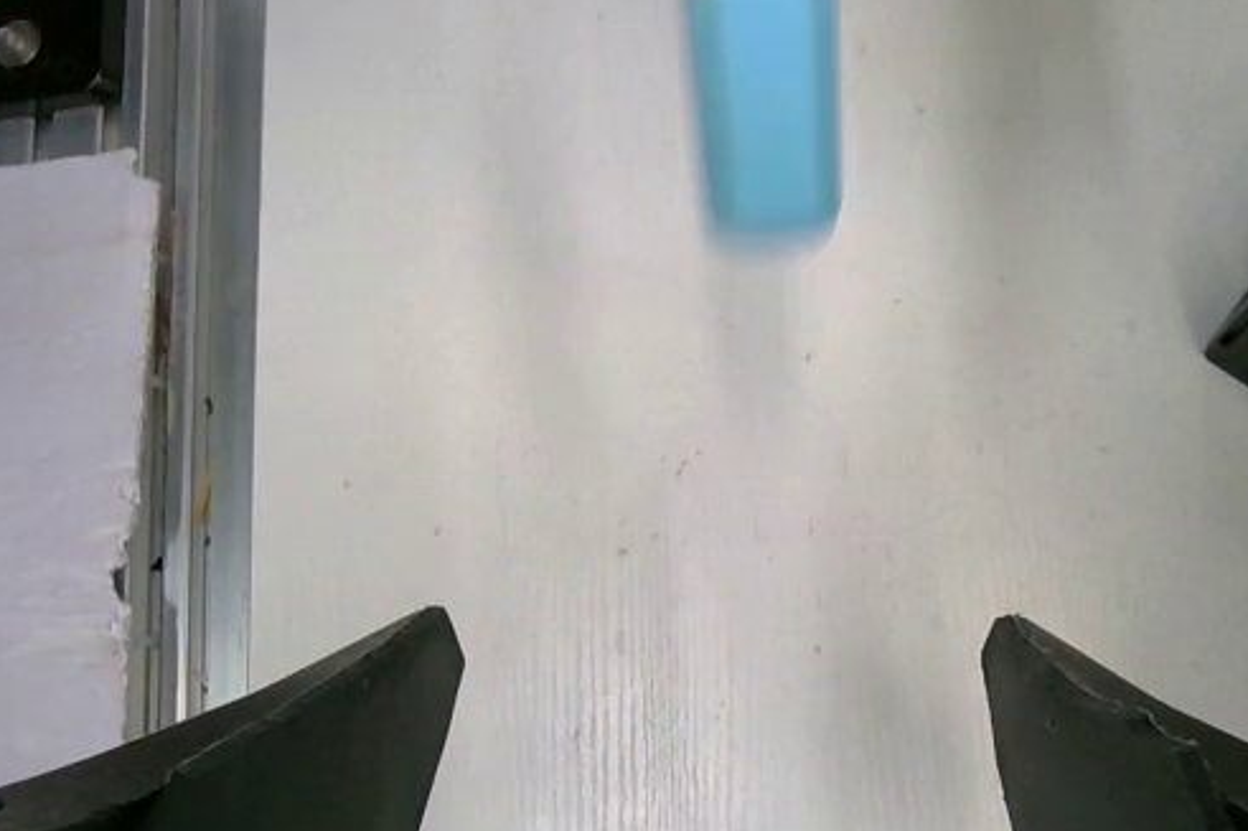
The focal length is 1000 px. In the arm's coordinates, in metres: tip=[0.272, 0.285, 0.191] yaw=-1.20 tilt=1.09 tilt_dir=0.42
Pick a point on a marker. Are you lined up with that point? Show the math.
Marker: at (761, 72)
Spot straight below the gripper: (792, 688)
Error right in the image ~ 0.008 m (measured parallel to the ground, though from here the point appears left of the landing spot)
Error up in the image ~ 0.084 m
Image right, in the arm's axes = (cos(yaw), sin(yaw)) = (cos(-1.20), sin(-1.20)) = (0.362, -0.932)
Image up, in the arm's axes = (-sin(yaw), cos(yaw)) = (0.932, 0.362)
Move = error right * image right + error up * image up = 0.008 * (0.362, -0.932) + 0.084 * (0.932, 0.362) = (0.081, 0.023) m
Target = tip + move = (0.272, 0.285) + (0.081, 0.023) = (0.353, 0.308) m
Length of the move = sqrt(0.081**2 + 0.023**2) = 0.084 m
Lined up (within 0.02 m)? 0.084 >= 0.02, so no
